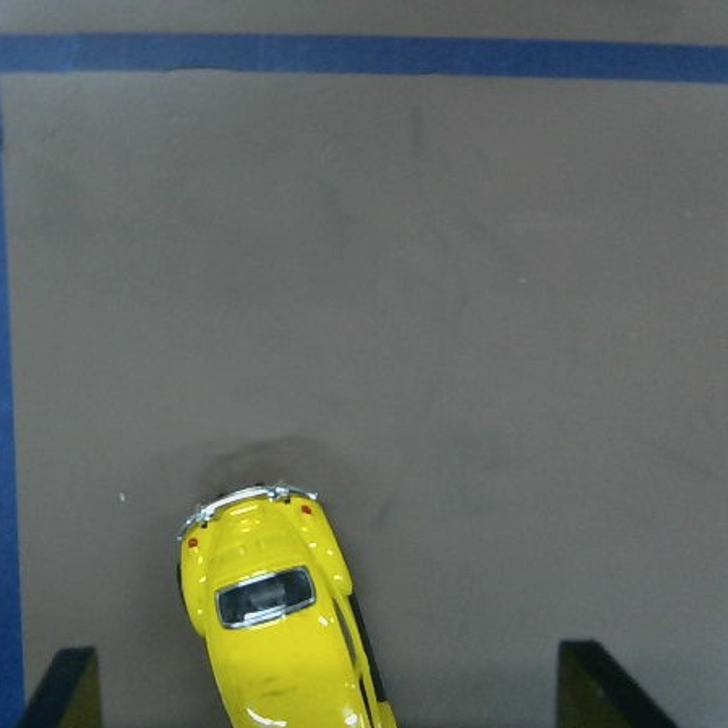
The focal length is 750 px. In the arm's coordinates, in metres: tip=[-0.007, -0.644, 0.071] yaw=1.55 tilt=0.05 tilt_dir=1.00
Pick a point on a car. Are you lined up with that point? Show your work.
Car: pixel (266, 584)
Going straight down, the gripper lands at: (308, 596)
Gap right in the picture ≈ -0.011 m
Gap up in the picture ≈ 0.003 m
Picture right, in the arm's axes = (cos(yaw), sin(yaw)) = (cos(1.55), sin(1.55)) = (0.021, 1.000)
Picture up, in the arm's axes = (-sin(yaw), cos(yaw)) = (-1.000, 0.021)
Move = gap right · picture right + gap up · picture up = -0.011 · (0.021, 1.000) + 0.003 · (-1.000, 0.021) = (-0.003, -0.011) m
Goal = tip + move = (-0.007, -0.644) + (-0.003, -0.011) = (-0.010, -0.655) m
Length of the move = √((-0.003)² + (-0.011)²) = 0.011 m
Lined up (within 0.02 m)? 0.011 < 0.02, so yes
